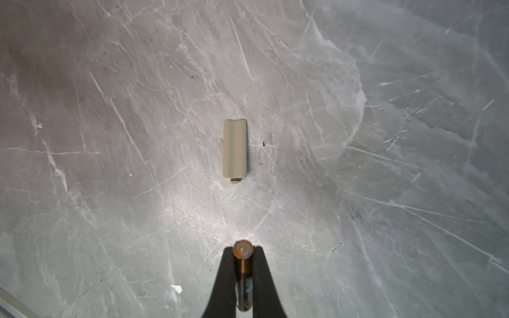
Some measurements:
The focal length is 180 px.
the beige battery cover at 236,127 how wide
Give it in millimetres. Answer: 24 mm
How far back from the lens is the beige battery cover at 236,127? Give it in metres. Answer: 0.182 m
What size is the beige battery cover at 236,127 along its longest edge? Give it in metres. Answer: 0.060 m
